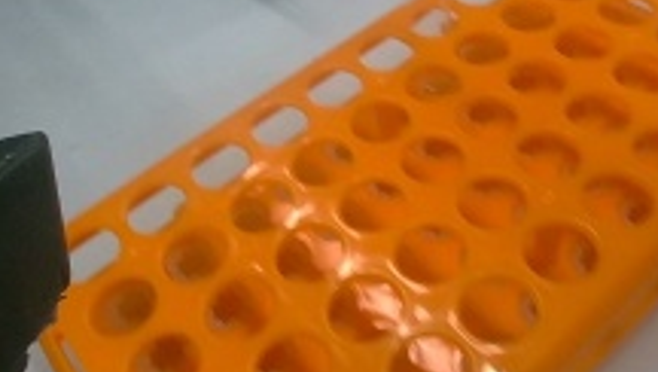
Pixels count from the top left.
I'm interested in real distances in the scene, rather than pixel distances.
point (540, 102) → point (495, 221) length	4.3 cm
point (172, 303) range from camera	17.2 cm
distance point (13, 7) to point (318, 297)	29.9 cm
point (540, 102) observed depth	19.4 cm
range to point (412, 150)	19.2 cm
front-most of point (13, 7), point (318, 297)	Point (318, 297)
